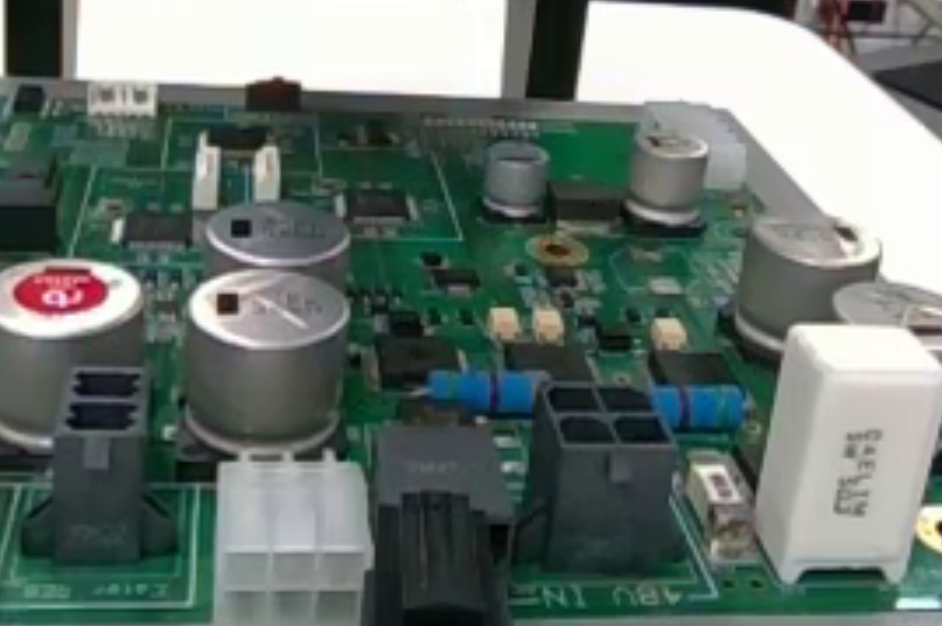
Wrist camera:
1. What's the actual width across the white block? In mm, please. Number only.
17
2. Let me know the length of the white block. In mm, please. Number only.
26
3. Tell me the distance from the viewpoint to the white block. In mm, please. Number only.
137
